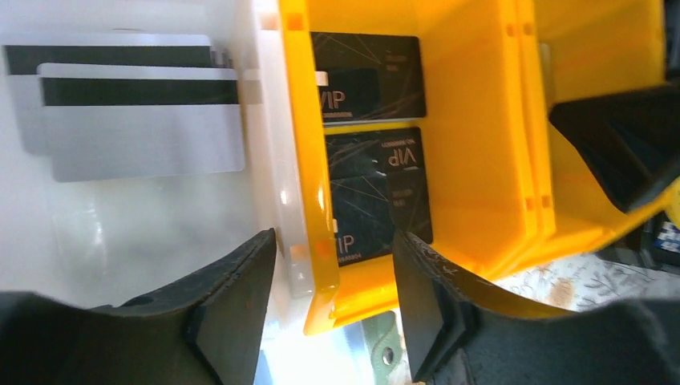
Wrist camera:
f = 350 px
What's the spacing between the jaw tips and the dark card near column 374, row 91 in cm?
11.2

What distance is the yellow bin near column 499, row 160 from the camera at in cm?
18.0

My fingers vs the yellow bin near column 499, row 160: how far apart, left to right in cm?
right: 8.5

